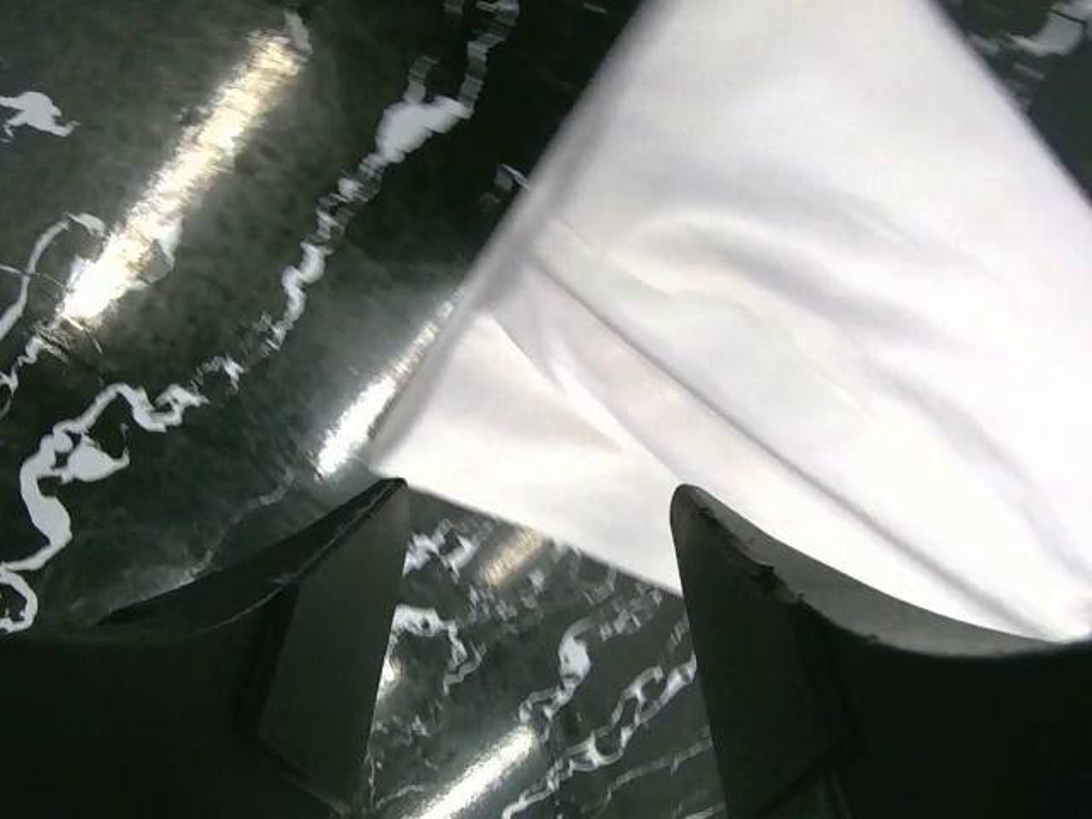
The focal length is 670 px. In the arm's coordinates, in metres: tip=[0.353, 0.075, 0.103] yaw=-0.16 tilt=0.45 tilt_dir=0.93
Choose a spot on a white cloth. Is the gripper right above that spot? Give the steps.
White cloth: pixel (787, 280)
Spot straight below the gripper: (487, 357)
Error right in the image ≈ 0.107 m
Error up in the image ≈ 0.021 m
Image right, in the arm's axes = (cos(yaw), sin(yaw)) = (cos(-0.16), sin(-0.16)) = (0.987, -0.159)
Image up, in the arm's axes = (-sin(yaw), cos(yaw)) = (0.159, 0.987)
Move = error right × image right + error up × image up = 0.107 × (0.987, -0.159) + 0.021 × (0.159, 0.987) = (0.109, 0.004) m
New position = tip + move = (0.353, 0.075) + (0.109, 0.004) = (0.462, 0.079) m
Length of the move = √(0.109² + 0.004²) = 0.109 m
Lined up (within 0.02 m)? 0.109 ≥ 0.02, so no
